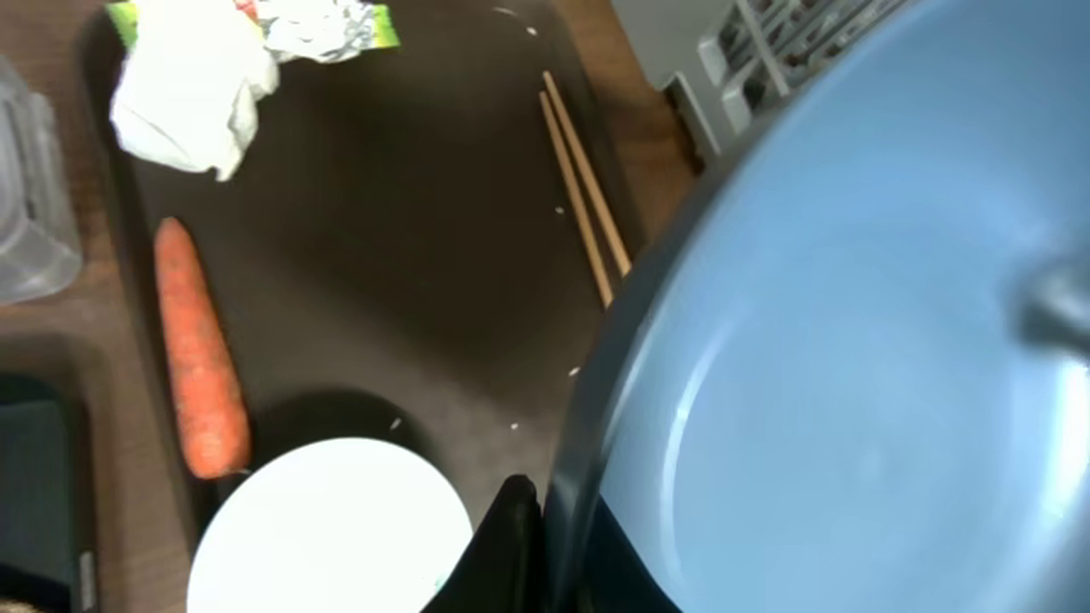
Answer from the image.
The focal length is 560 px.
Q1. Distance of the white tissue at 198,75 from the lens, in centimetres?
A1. 29.8 centimetres

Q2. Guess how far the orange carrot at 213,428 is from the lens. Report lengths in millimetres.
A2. 260 millimetres

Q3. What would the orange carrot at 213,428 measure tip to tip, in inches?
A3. 5.3 inches

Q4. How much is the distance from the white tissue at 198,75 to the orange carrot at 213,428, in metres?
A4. 0.190 metres

